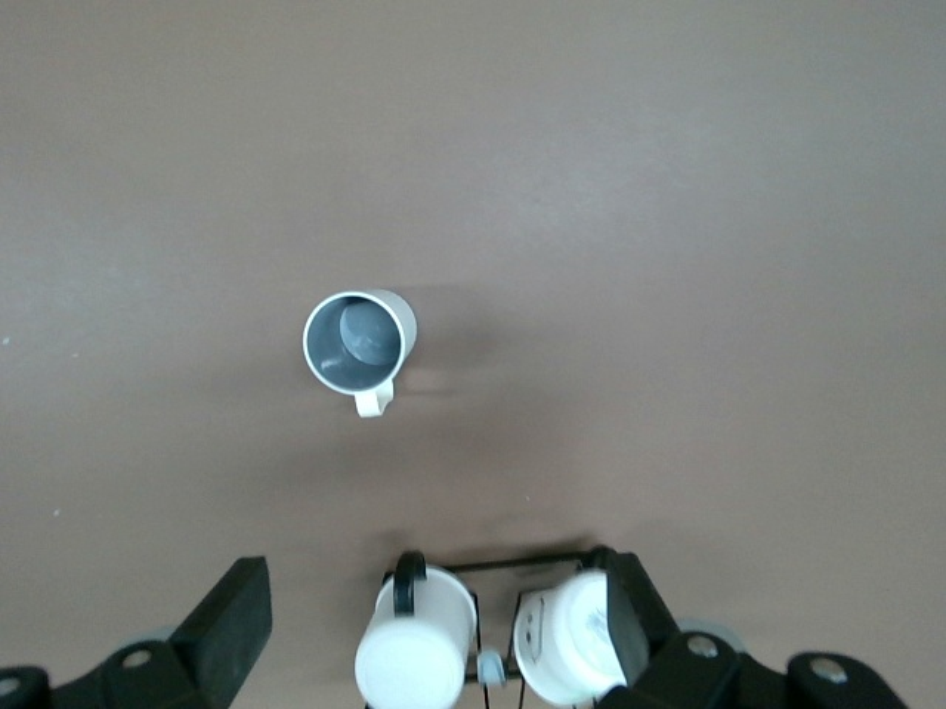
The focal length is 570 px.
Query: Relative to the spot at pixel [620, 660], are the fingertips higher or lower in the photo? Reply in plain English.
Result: In the photo, the fingertips appear higher than the spot at pixel [620, 660].
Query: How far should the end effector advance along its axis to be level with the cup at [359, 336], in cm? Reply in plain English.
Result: Looking down the gripper's axis, the fingertips are behind the cup at [359, 336] by 39.0cm.
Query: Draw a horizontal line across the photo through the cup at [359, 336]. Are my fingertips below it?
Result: Yes.
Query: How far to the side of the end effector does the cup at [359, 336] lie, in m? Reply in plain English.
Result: The left/right displacement of the cup at [359, 336] relative to the tool tip is 0.097m left.
